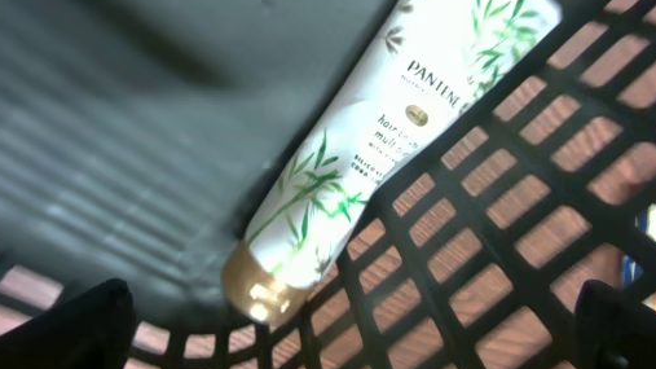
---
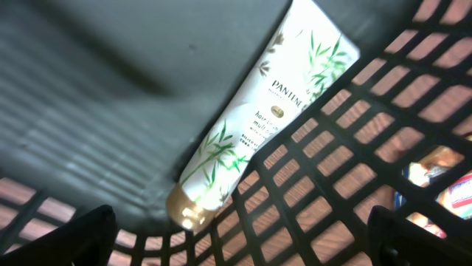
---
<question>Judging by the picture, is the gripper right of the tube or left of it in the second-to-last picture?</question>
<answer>left</answer>
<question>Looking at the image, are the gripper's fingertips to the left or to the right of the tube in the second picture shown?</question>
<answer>left</answer>
